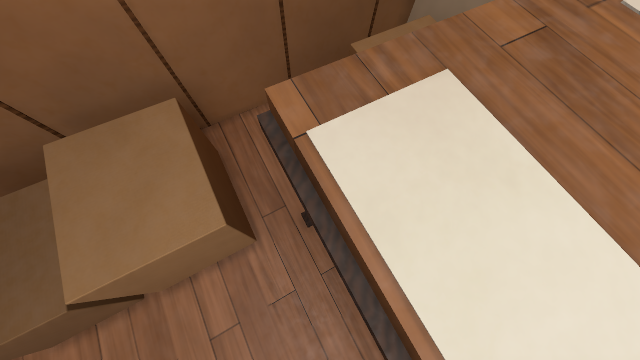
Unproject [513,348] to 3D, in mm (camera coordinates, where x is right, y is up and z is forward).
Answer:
(198, -172, 234)

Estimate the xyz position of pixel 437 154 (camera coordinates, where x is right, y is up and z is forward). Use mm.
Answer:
(161, 35, 314)

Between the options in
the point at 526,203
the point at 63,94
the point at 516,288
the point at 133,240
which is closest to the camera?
the point at 516,288

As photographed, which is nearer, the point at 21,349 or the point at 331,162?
the point at 331,162

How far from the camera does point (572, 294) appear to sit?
0.834 ft

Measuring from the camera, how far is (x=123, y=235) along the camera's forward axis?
26.63 inches

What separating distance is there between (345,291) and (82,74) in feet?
4.306

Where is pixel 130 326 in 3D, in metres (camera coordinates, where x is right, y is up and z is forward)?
(-0.784, -0.606, 0.947)

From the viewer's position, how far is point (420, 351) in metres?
0.234

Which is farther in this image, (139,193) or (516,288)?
(139,193)

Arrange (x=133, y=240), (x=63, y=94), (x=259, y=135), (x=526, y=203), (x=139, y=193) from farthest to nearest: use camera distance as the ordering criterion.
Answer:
(x=259, y=135)
(x=63, y=94)
(x=139, y=193)
(x=133, y=240)
(x=526, y=203)

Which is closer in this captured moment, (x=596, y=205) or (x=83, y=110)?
(x=596, y=205)

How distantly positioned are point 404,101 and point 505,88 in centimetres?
17.4

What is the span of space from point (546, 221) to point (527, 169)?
0.071 m

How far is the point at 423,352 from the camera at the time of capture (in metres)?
0.233

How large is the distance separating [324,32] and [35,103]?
1.196 meters

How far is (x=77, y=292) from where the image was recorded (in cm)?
61.9

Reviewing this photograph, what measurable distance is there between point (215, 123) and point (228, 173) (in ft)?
1.096

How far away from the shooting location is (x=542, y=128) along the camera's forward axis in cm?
34.1

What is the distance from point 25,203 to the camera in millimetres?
781

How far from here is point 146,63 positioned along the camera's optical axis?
88.5 centimetres

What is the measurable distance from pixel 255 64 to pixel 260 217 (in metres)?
0.753

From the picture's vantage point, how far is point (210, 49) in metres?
0.959
